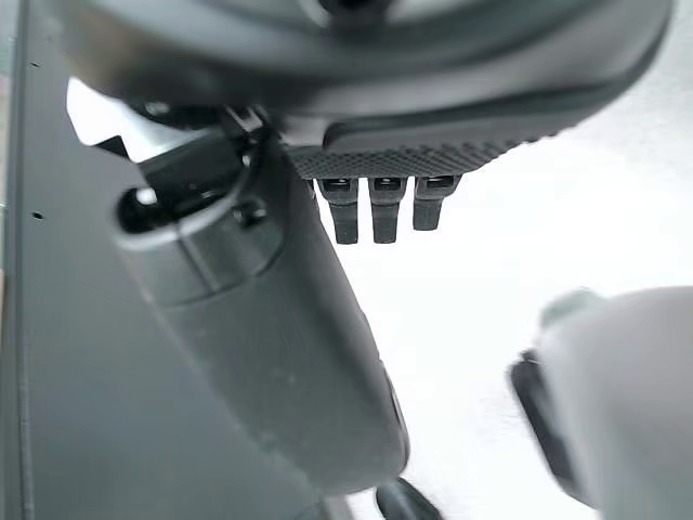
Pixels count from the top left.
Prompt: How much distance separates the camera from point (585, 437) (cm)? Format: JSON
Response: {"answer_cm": 15.2}

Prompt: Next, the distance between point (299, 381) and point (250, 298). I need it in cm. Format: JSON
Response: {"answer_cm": 2.5}

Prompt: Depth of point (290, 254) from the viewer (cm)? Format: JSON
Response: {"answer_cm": 6.7}

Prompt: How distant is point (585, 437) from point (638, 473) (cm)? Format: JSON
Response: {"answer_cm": 2.4}

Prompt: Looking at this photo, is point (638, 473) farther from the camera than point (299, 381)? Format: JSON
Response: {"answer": true}

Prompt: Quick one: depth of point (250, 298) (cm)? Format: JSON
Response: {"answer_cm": 6.4}

